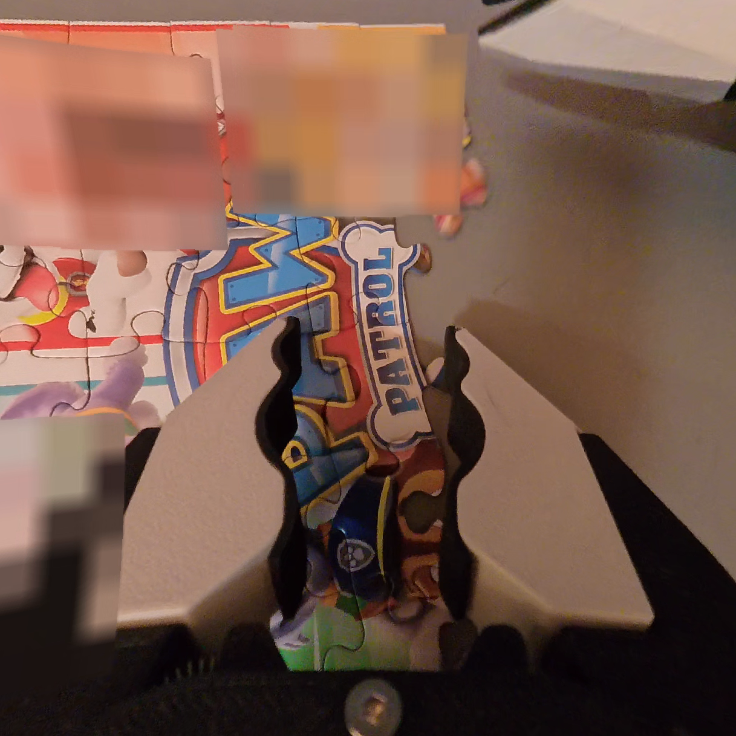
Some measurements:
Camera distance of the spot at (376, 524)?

5.7 in.

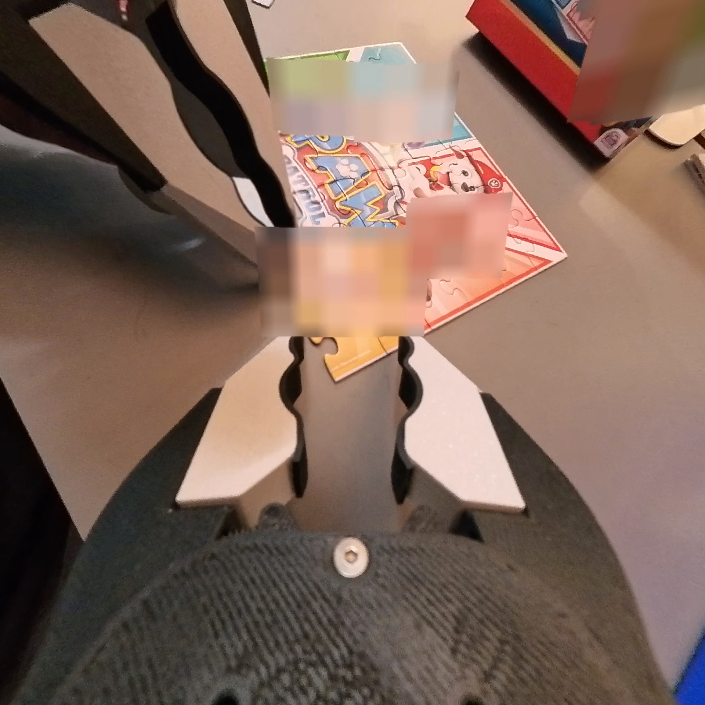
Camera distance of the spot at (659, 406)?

7.5 in.

